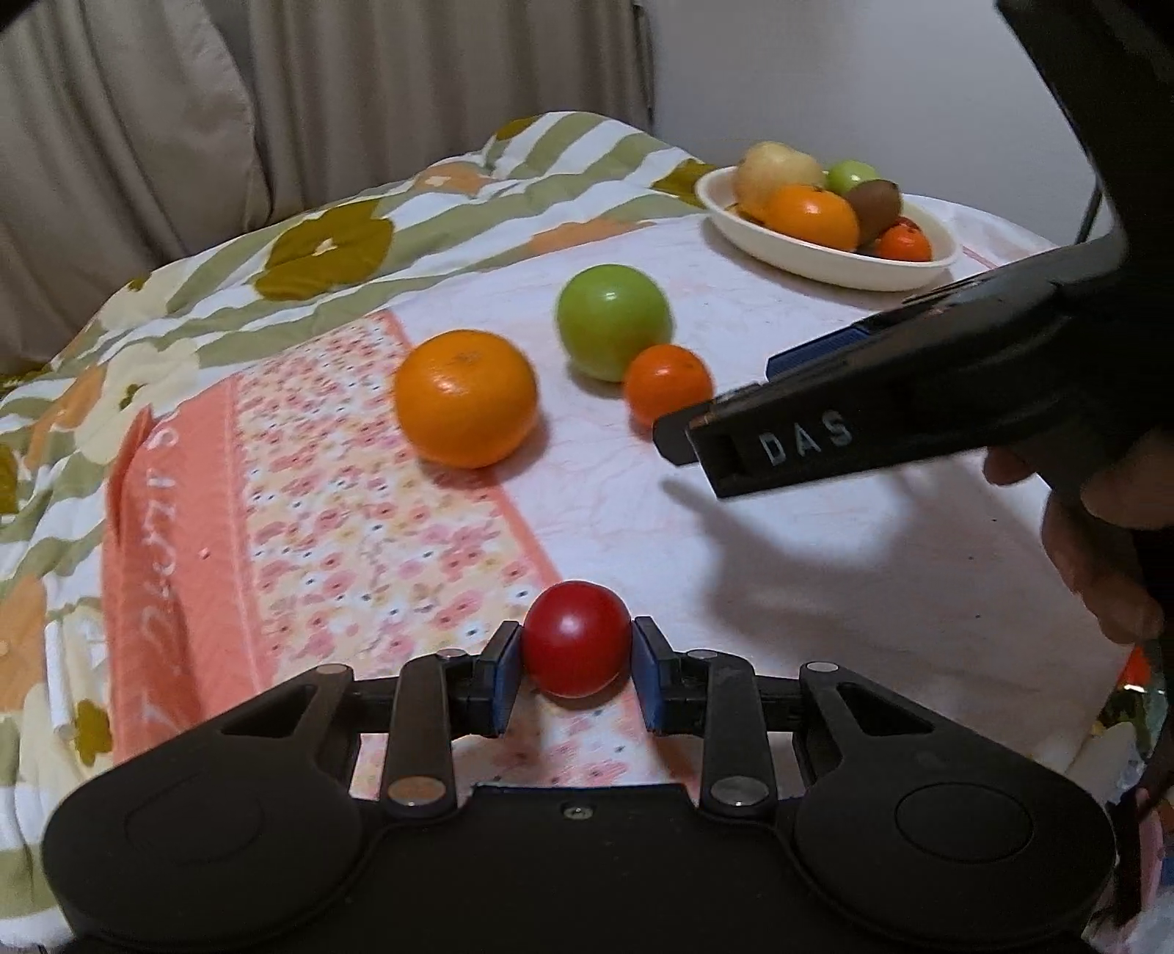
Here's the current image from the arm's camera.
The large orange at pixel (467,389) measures 5 centimetres across.
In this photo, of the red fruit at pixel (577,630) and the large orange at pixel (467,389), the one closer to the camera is the red fruit.
